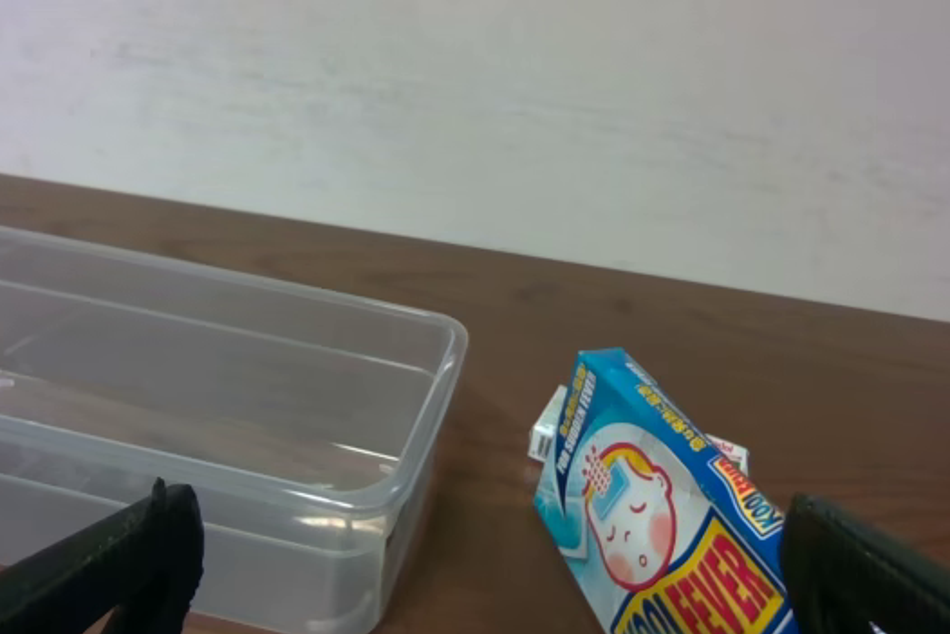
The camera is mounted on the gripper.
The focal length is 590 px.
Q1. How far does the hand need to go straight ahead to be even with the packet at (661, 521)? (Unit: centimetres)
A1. 10.2 centimetres

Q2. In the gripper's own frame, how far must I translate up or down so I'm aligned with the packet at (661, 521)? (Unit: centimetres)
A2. 9.2 centimetres down

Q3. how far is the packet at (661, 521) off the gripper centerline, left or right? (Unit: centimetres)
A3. 6.6 centimetres to the right

